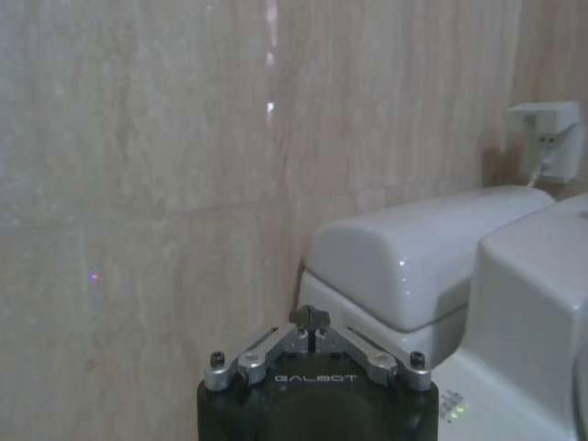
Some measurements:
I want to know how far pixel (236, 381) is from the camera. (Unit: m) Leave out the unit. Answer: 0.121
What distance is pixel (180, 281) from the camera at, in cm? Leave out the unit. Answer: 31.4
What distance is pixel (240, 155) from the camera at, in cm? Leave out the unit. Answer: 34.1
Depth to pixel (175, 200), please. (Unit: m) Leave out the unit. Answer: 0.305
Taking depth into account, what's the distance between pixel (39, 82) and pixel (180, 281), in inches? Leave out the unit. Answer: 6.8
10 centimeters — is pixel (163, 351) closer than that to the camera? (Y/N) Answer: N
